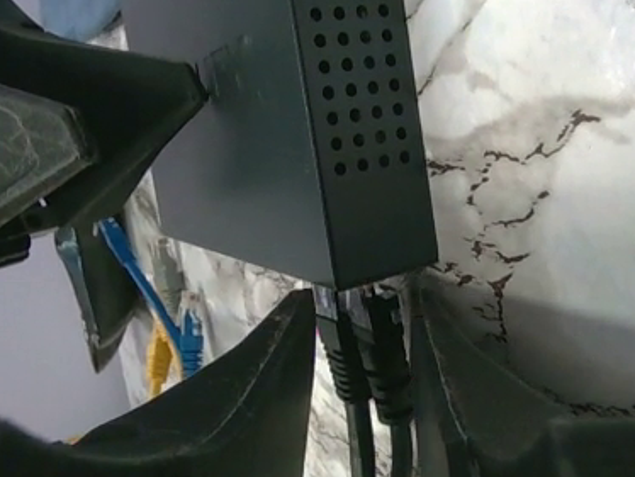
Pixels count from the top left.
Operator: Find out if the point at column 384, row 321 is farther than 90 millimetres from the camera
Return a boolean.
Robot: True
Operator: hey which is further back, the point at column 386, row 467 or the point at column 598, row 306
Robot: That would be the point at column 386, row 467.
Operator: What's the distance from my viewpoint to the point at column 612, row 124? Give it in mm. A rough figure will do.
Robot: Close to 93 millimetres.
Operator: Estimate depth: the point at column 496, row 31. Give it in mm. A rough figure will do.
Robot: It's about 111 millimetres away.
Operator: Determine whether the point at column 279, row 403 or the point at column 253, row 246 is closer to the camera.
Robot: The point at column 279, row 403 is the nearer one.
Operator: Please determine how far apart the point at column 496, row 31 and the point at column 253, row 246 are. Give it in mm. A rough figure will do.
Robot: roughly 86 millimetres
